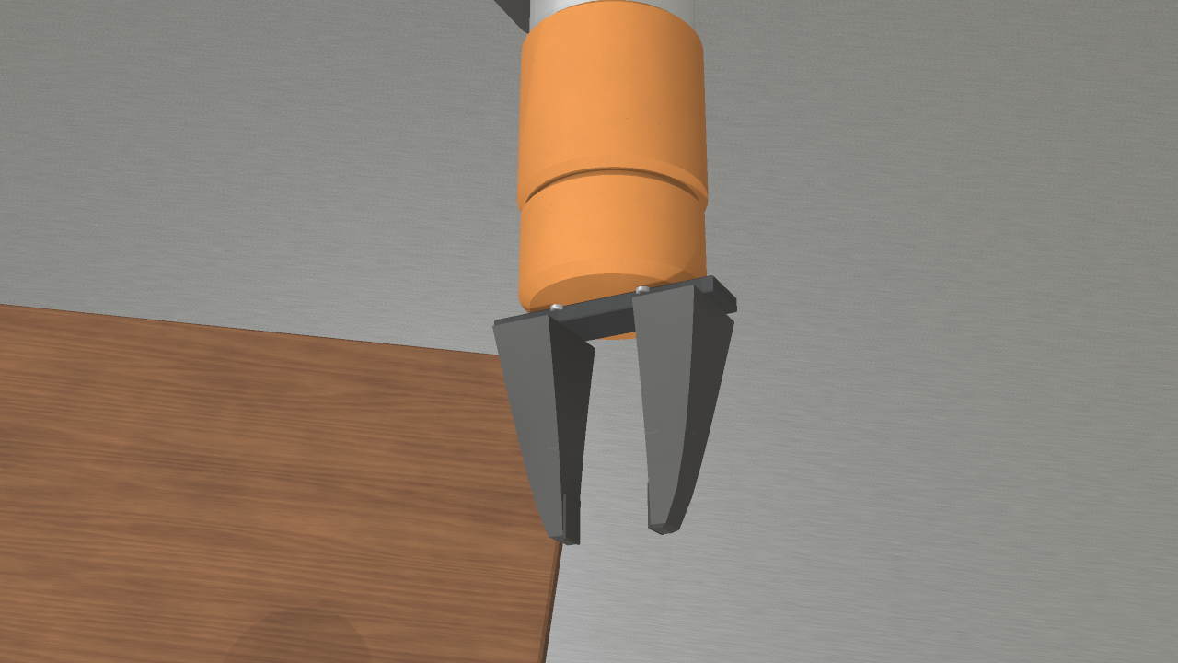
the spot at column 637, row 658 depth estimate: 1.4 m
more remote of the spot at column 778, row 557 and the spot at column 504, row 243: the spot at column 504, row 243
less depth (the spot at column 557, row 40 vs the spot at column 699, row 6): the spot at column 557, row 40
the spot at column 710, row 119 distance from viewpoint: 1.8 m
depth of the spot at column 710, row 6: 1.9 m
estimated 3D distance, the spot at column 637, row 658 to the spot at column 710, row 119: 0.8 m
